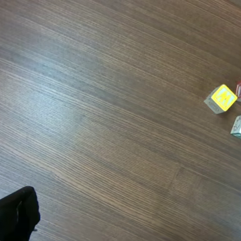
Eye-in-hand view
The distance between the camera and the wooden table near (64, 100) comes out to 0.336 metres.
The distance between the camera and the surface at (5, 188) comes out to 0.323 metres.
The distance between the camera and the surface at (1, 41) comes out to 0.349 metres.
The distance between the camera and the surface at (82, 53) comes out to 0.344 metres.
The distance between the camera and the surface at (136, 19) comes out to 0.349 metres.
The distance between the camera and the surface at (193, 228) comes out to 0.309 metres.
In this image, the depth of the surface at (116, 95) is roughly 0.335 metres.
